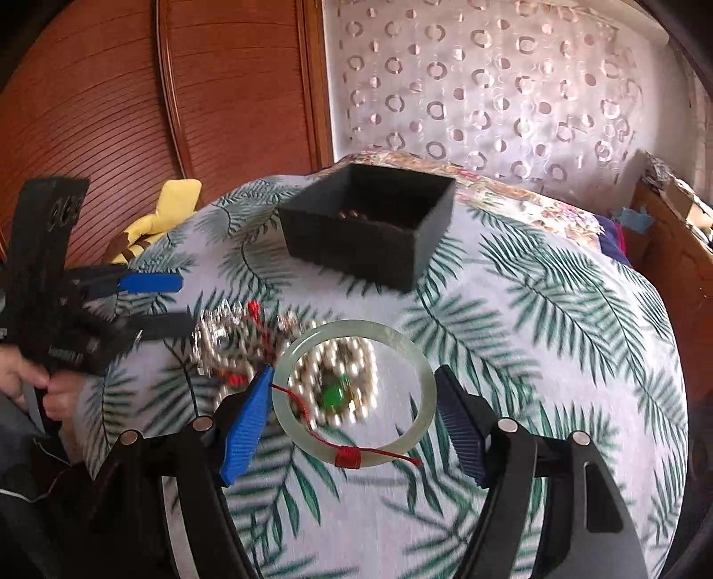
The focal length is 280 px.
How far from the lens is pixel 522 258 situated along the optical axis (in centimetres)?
24.2

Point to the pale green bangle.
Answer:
(419, 388)

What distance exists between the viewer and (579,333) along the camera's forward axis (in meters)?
0.169

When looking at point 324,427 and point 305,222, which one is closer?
point 324,427

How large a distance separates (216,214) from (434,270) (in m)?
0.329

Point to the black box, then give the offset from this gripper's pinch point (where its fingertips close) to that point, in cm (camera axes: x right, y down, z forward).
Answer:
(370, 227), offset (1.0, -8.9, 6.2)

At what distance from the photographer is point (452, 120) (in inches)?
62.43

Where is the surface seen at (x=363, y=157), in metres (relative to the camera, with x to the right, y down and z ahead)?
(0.045, -0.745, 1.291)

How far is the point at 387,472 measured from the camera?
0.407ft

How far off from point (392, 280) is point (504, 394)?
12.0cm

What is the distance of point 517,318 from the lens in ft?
0.621

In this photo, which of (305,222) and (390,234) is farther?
(305,222)

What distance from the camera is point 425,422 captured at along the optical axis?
10.1 centimetres

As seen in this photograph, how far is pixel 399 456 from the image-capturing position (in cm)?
9.1

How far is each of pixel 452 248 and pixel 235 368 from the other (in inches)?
8.69

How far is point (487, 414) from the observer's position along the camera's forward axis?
77 mm

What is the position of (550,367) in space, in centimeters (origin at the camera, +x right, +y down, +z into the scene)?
(13.9, 4.8, 15.5)

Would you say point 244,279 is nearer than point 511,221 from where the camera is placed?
Yes

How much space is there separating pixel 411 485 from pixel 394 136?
7.471 feet
